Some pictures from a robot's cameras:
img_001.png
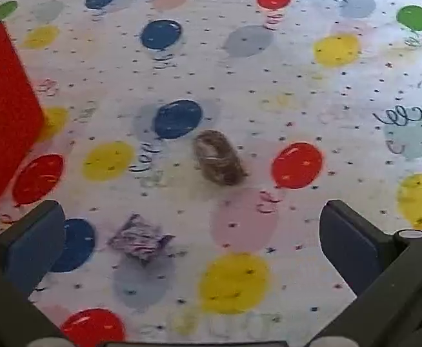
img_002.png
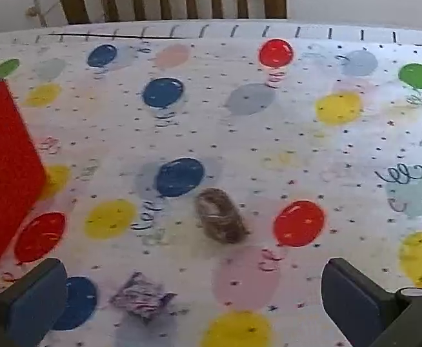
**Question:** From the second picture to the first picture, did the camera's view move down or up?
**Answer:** Down

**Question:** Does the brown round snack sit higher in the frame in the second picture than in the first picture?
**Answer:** No

